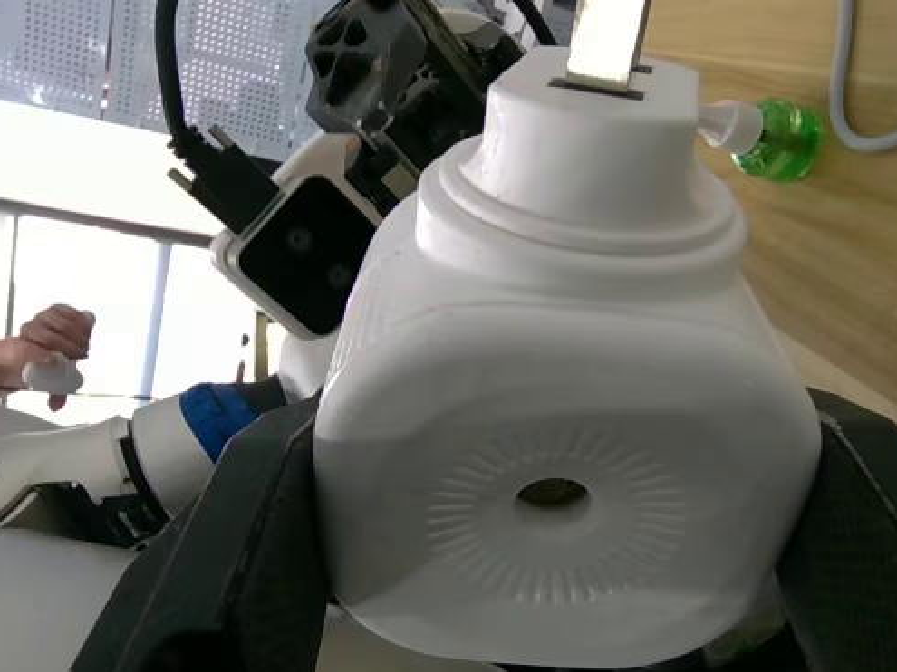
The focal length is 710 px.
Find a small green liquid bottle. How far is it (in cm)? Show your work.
Position in the image: (785, 153)
Edges: (767, 179), (793, 103)
Span in the image = sqrt((793 - 767)^2 + (179 - 103)^2) = 80 px
Actual span ≈ 4.3 cm
Distance = focal length * actual span / span in the image = 710 * 4.3 / 80 = 38.2 cm
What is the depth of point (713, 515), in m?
0.081
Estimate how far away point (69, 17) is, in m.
1.118
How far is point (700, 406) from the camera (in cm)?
7.1
